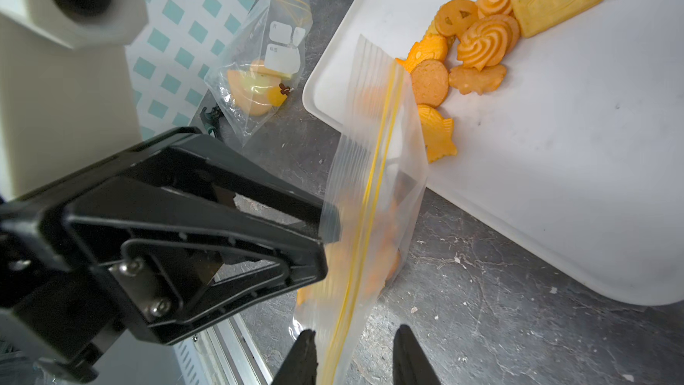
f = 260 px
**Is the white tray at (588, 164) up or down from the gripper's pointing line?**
up

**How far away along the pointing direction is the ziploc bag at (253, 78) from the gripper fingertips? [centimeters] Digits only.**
30.1

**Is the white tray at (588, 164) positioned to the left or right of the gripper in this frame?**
right

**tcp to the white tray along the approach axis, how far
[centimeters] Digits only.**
11.5

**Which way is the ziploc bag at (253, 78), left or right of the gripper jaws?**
left

